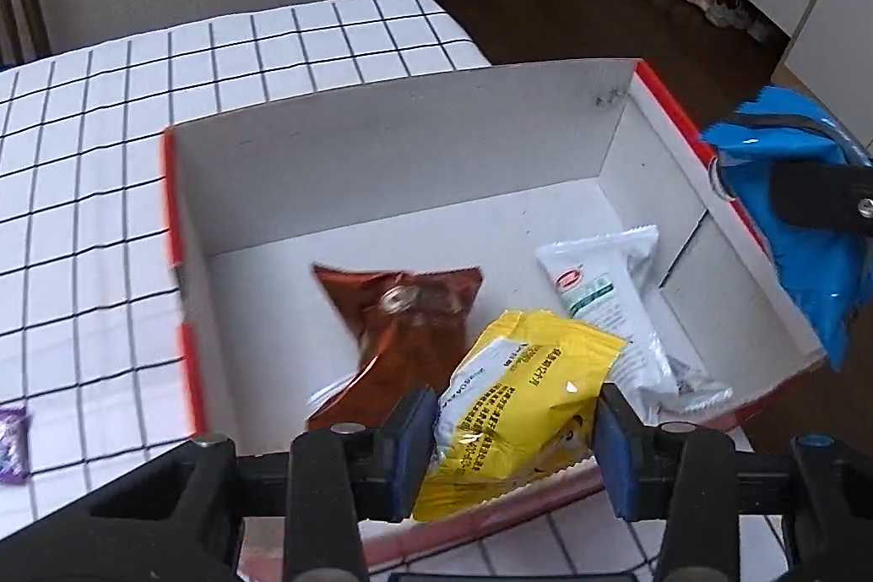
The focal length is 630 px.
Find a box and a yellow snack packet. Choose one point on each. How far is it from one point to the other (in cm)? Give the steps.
Box: pixel (479, 166), depth ~ 38.1 cm
Yellow snack packet: pixel (517, 406), depth ~ 12.8 cm
Offset in the image plane ~ 8.5 cm
Depth offset = 38.1 - 12.8 = 25.3 cm
Distance = sqrt(offset in the image plane**2 + depth offset**2) = sqrt(8.5**2 + 25.3**2) = 26.7 cm
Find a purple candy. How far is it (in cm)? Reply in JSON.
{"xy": [5, 459], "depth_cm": 23.9}
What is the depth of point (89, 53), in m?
0.43
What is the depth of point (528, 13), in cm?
188.3
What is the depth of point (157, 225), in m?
0.35
